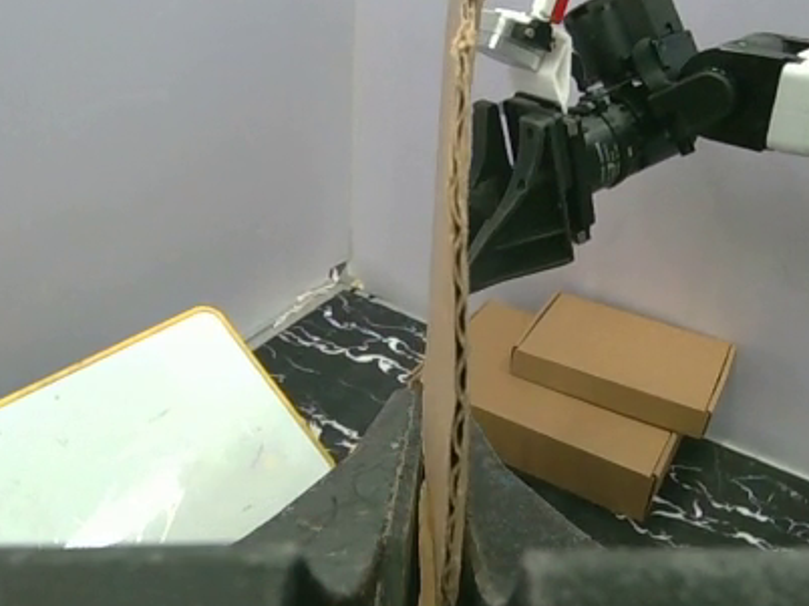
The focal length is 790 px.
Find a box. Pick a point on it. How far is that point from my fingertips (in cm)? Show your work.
Where the fingertips would meet: pixel (430, 416), depth ≈ 14.9 cm
Box: pixel (653, 371), depth ≈ 78.3 cm
Ahead = object depth − fingertip depth = 78.3 − 14.9 = 63.4 cm
Right of the fingertips ≈ 21.3 cm
Down from the fingertips ≈ 3.7 cm
Straight-line distance = √(ahead² + right² + down²) = √(63.4² + 21.3² + 3.7²) = 67.0 cm
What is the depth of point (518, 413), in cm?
76.6
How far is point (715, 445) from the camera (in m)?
0.838
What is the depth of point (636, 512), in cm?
73.4
